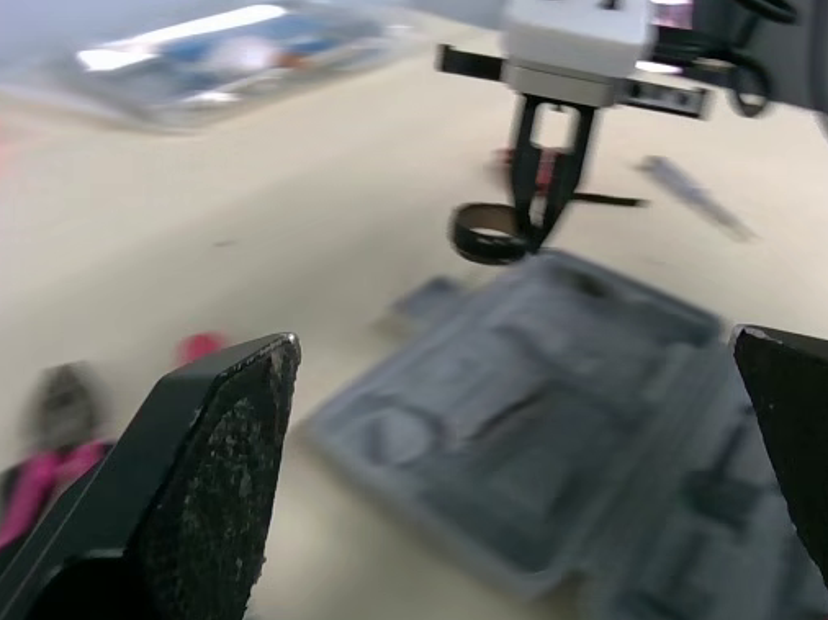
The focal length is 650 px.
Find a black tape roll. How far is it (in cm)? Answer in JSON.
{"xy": [483, 229], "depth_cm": 31.8}
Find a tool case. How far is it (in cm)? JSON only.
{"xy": [563, 427], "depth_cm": 27.8}
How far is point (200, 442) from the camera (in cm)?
6.5
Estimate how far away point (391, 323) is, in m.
0.336
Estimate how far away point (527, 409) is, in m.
0.284
